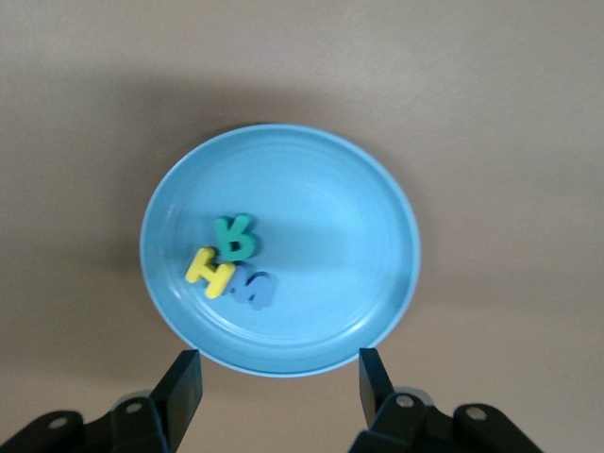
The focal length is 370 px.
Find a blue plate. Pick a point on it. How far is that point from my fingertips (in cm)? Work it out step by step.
Where the fingertips would meet: at (280, 361), depth ≈ 16.4 cm
Blue plate: at (334, 226), depth ≈ 27.0 cm
Ahead = object depth − fingertip depth = 27.0 − 16.4 = 10.6 cm
Right of the fingertips ≈ 3.3 cm
Down from the fingertips ≈ -6.1 cm
Total distance = √(ahead² + right² + down²) = √(10.6² + 3.3² + (-6.1)²) = 12.7 cm
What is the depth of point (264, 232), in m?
0.273
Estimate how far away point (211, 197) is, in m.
0.262
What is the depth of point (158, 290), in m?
0.272
